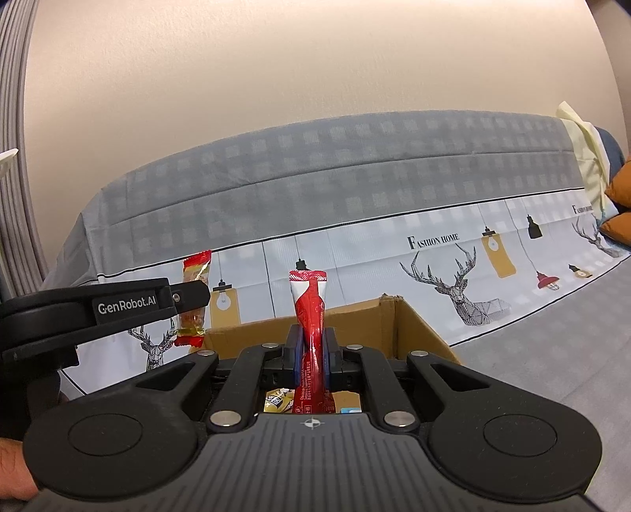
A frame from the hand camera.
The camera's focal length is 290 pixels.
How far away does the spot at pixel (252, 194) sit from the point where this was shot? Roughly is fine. 63cm
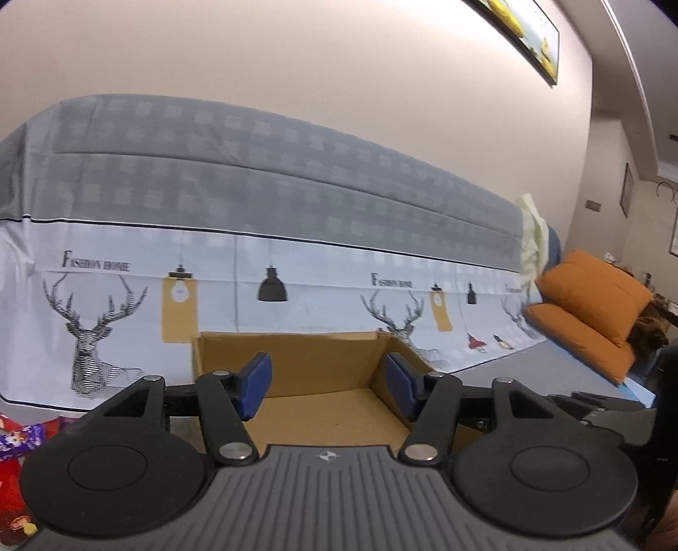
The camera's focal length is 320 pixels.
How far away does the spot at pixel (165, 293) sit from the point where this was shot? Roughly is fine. 47cm
